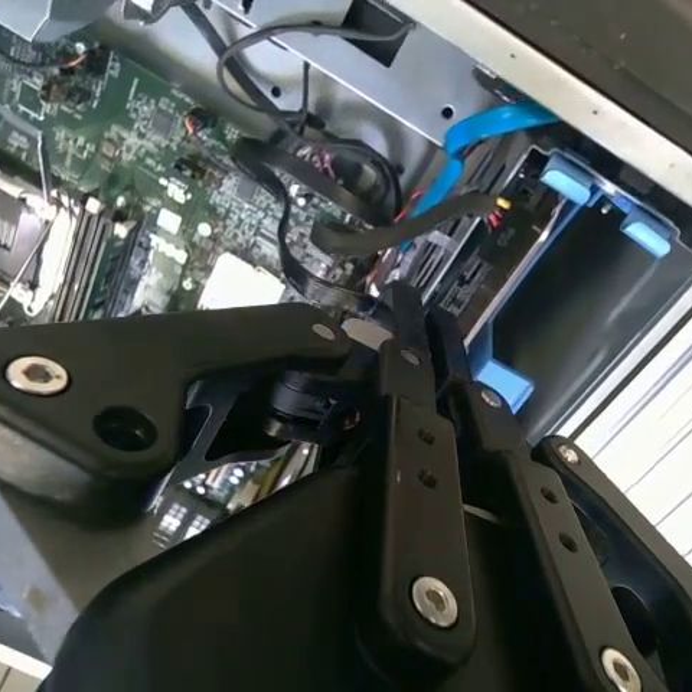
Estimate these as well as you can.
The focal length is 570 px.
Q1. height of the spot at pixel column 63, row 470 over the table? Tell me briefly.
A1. Its height is 0.29 metres.

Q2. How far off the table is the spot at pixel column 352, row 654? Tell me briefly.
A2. It's 0.30 metres up.

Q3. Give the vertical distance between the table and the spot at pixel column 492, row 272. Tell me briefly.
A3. It's 0.14 metres up.

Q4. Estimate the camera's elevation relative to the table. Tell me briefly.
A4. It's 0.34 metres up.

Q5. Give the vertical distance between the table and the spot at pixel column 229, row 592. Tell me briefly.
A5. Its height is 0.29 metres.

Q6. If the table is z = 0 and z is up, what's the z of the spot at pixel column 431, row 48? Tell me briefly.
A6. It's 0.08 metres up.

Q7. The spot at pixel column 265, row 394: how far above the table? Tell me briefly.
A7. Its height is 0.25 metres.

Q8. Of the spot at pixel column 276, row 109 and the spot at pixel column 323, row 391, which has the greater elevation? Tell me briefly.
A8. It's the spot at pixel column 323, row 391.

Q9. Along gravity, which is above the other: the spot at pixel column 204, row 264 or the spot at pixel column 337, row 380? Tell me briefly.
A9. It's the spot at pixel column 337, row 380.

